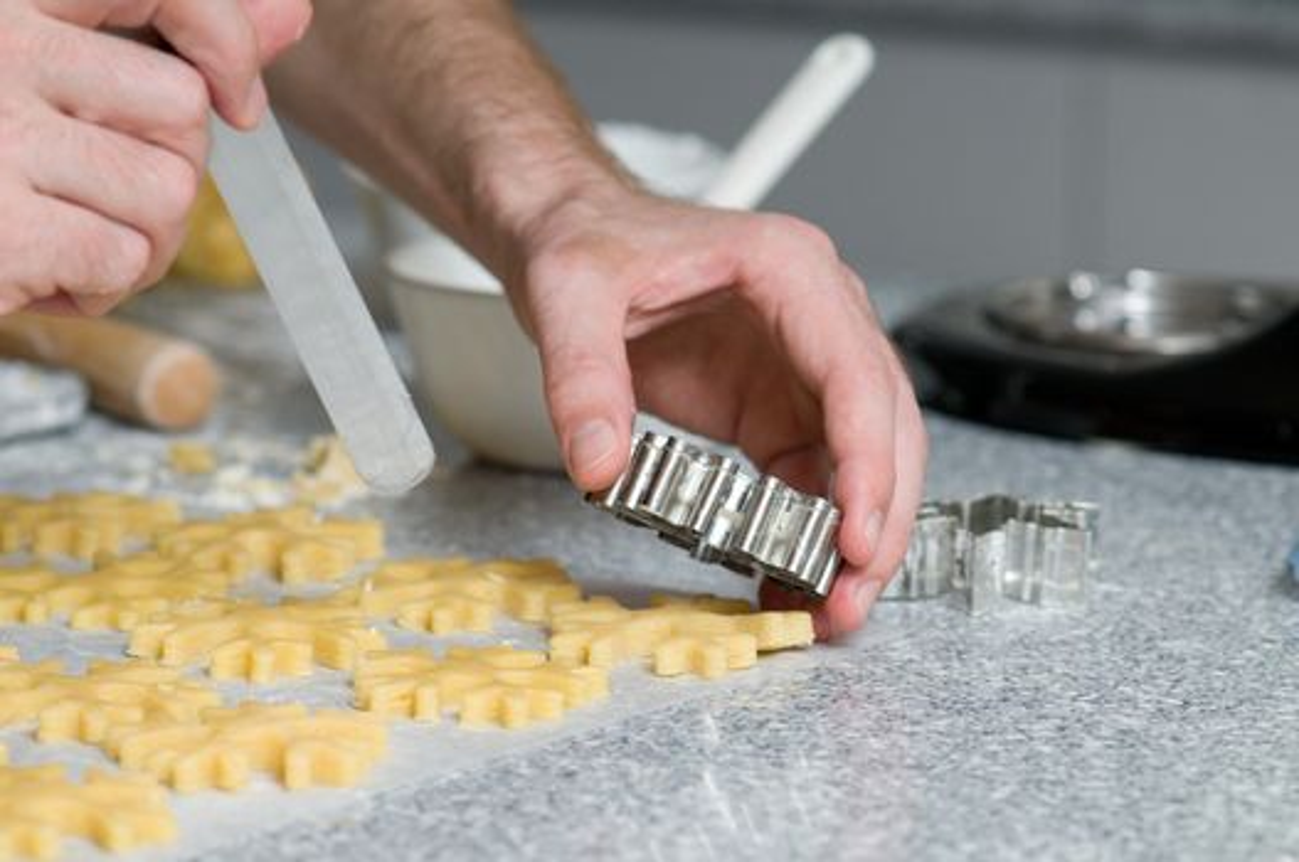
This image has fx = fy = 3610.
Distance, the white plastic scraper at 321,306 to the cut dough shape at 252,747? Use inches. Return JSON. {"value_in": 6.2}
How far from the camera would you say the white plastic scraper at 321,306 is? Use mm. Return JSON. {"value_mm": 1088}
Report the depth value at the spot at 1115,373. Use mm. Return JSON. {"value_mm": 1354}
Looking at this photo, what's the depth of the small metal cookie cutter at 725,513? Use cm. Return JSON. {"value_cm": 108.0}
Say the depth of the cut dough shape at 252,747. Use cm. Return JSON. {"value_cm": 99.1}
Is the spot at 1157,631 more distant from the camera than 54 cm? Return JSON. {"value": true}
